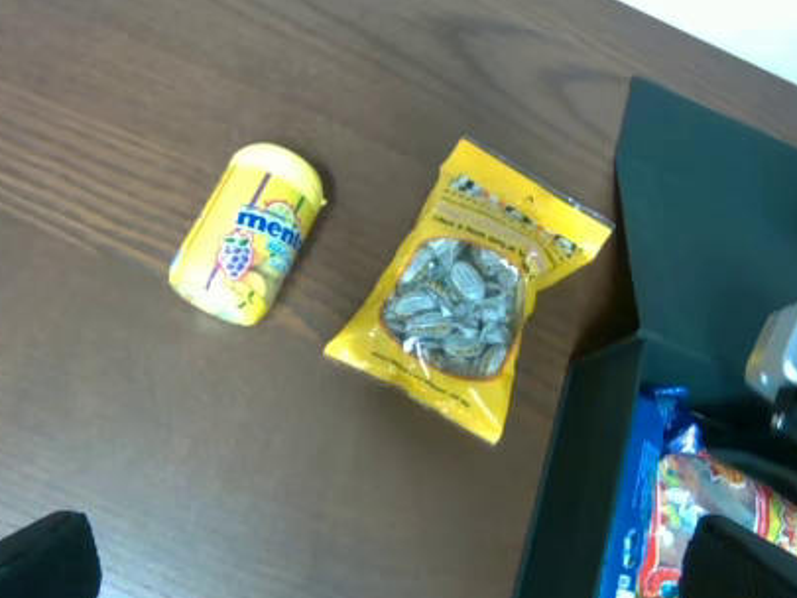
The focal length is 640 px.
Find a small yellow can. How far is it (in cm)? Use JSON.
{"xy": [250, 229], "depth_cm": 33.3}
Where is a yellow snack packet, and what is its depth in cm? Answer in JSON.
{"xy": [504, 235], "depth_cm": 38.7}
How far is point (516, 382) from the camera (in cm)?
40.5
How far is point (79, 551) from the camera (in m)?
0.092
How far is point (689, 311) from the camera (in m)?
0.365
